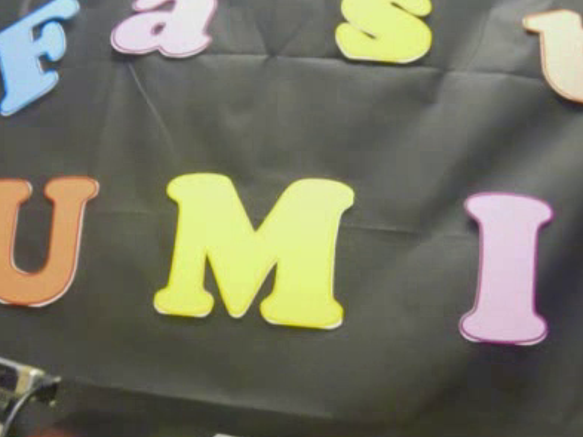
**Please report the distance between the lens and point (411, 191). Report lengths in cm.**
The depth of point (411, 191) is 84.2 centimeters.

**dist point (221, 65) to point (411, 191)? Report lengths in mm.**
Point (221, 65) and point (411, 191) are 471 millimeters apart.

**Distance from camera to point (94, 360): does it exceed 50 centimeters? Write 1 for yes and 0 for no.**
1

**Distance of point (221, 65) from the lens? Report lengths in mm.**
Seen from the camera, point (221, 65) lies at a depth of 926 millimeters.

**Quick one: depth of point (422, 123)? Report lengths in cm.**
The z-distance from the camera to point (422, 123) is 89.4 centimeters.

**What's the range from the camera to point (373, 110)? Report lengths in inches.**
Along the camera's viewing axis, point (373, 110) is 35.0 inches out.

